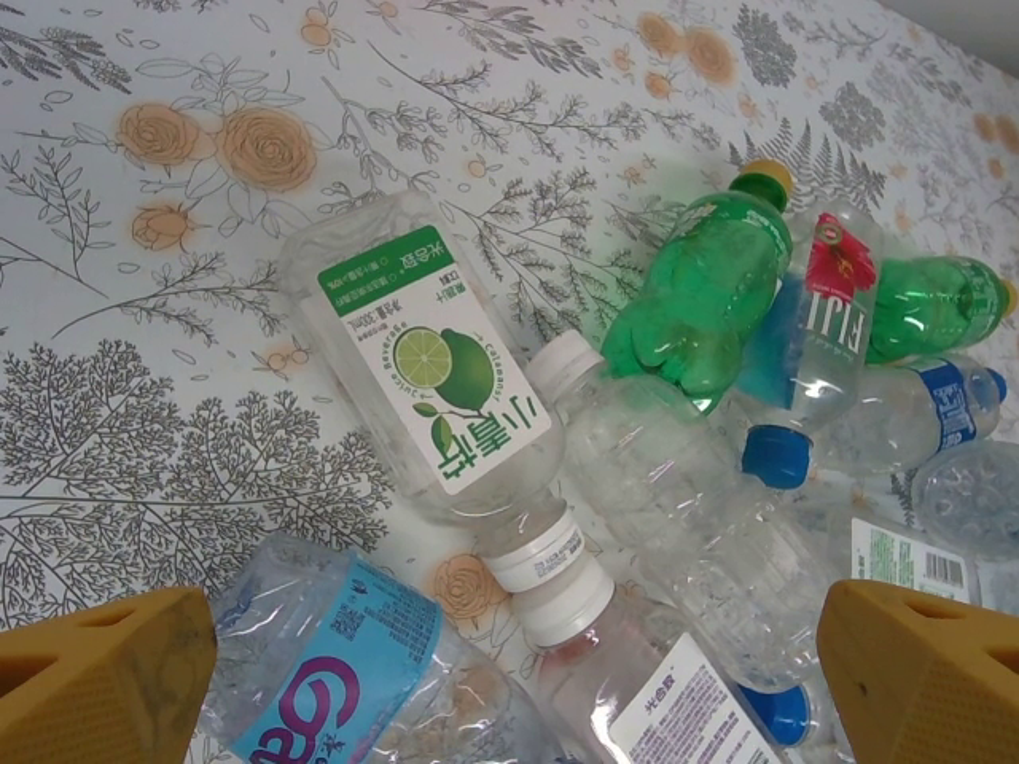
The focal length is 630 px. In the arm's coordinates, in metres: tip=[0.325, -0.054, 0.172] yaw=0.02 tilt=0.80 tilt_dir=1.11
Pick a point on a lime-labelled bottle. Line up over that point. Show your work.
Lime-labelled bottle: at (438, 376)
Spot straight below the gripper: (355, 578)
Offset right in the picture ≈ 0.029 m
Offset up in the picture ≈ 0.070 m
Picture right, in the arm's axes = (cos(yaw), sin(yaw)) = (cos(0.02), sin(0.02)) = (1.000, 0.020)
Picture up, in the arm's axes = (-sin(yaw), cos(yaw)) = (-0.020, 1.000)
Move = offset right · picture right + offset up · picture up = 0.029 · (1.000, 0.020) + 0.070 · (-0.020, 1.000) = (0.028, 0.071) m
Goal = tip + move = (0.325, -0.054) + (0.028, 0.071) = (0.353, 0.017) m
Distance to move = √(0.028² + 0.071²) = 0.076 m
Lined up before the move (within 0.02 m)? 0.076 ≥ 0.02, so no
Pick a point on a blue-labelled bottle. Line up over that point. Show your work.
Blue-labelled bottle: at (344, 667)
Spot straight below the gripper: (355, 578)
Offset right in the picture ≈ -0.002 m
Offset up in the picture ≈ -0.025 m
Picture right, in the arm's axes = (cos(yaw), sin(yaw)) = (cos(0.02), sin(0.02)) = (1.000, 0.020)
Picture up, in the arm's axes = (-sin(yaw), cos(yaw)) = (-0.020, 1.000)
Move = offset right · picture right + offset up · picture up = -0.002 · (1.000, 0.020) + (-0.025) · (-0.020, 1.000) = (-0.002, -0.025) m
Goal = tip + move = (0.325, -0.054) + (-0.002, -0.025) = (0.323, -0.079) m
Distance to move = √((-0.002)² + (-0.025)²) = 0.025 m
Lined up before the move (within 0.02 m)? 0.025 ≥ 0.02, so no
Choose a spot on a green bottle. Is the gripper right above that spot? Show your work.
Green bottle: at (702, 293)
Spot straight below the gripper: (355, 578)
Offset right in the picture ≈ 0.149 m
Offset up in the picture ≈ 0.118 m
Picture right, in the arm's axes = (cos(yaw), sin(yaw)) = (cos(0.02), sin(0.02)) = (1.000, 0.020)
Picture up, in the arm's axes = (-sin(yaw), cos(yaw)) = (-0.020, 1.000)
Move = offset right · picture right + offset up · picture up = 0.149 · (1.000, 0.020) + 0.118 · (-0.020, 1.000) = (0.147, 0.121) m
Goal = tip + move = (0.325, -0.054) + (0.147, 0.121) = (0.472, 0.067) m
Distance to move = √(0.147² + 0.121²) = 0.190 m
Lined up (within 0.02 m)? 0.190 ≥ 0.02, so no
